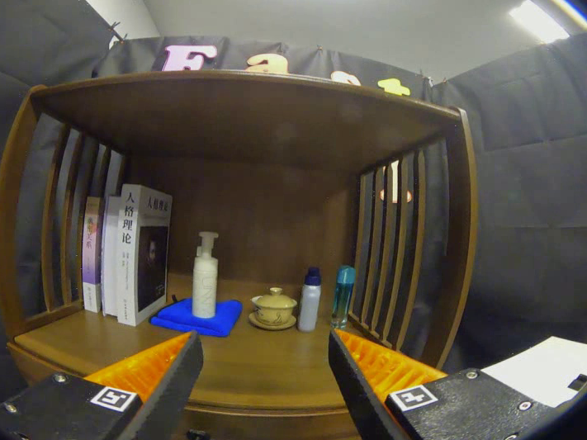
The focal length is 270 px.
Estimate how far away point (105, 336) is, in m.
0.324
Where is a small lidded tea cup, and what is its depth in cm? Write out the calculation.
Position in the image: (275, 307)
Opposite edges: (252, 305), (293, 312)
Size in pixels = sqrt((293 - 252)^2 + (312 - 305)^2) = 42 px
True size ≈ 7.2 cm
Distance from the camera = focal length * true size / size in pixels = 270 * 7.2 / 42 = 46.3 cm
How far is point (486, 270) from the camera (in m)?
0.785
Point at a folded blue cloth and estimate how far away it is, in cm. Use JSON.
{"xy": [189, 322], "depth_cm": 41.1}
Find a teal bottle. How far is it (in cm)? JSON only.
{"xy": [342, 293], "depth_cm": 47.6}
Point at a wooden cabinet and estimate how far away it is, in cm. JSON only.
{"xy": [454, 243], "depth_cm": 25.4}
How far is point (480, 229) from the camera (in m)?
0.841
